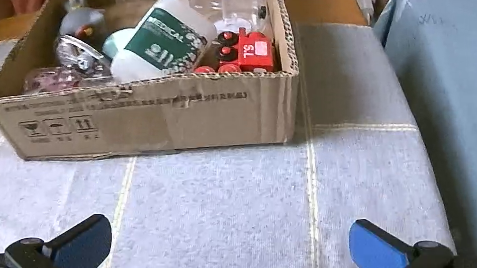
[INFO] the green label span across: 5.5cm
